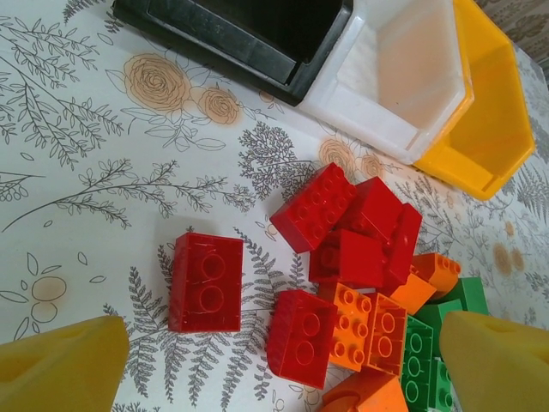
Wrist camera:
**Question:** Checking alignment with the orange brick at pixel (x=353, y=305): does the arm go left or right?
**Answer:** The orange brick at pixel (x=353, y=305)? right.

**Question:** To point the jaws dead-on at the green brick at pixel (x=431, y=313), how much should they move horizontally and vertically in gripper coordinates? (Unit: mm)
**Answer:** The gripper should go 115 mm right and 111 mm down.

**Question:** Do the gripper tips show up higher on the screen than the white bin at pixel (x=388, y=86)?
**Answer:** No.

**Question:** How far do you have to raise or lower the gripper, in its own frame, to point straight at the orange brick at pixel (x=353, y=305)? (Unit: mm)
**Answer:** Go 81 mm down.

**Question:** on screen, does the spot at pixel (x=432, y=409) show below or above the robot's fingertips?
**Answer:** The spot at pixel (x=432, y=409) appears below the robot's fingertips in the picture.

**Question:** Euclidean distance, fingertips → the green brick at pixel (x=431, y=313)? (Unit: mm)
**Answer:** Estimated at 202 mm.

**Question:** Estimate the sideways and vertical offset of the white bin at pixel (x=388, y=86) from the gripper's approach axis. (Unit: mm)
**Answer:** The in-plane displacement from the gripper axis to the white bin at pixel (x=388, y=86) amounts to 105 mm right and 36 mm up.

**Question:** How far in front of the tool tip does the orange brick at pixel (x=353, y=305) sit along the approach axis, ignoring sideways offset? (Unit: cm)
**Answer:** Roughly 9.9 cm ahead of the tips.

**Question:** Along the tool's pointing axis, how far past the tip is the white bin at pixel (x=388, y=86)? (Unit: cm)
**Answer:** Approximately 27.3 cm.

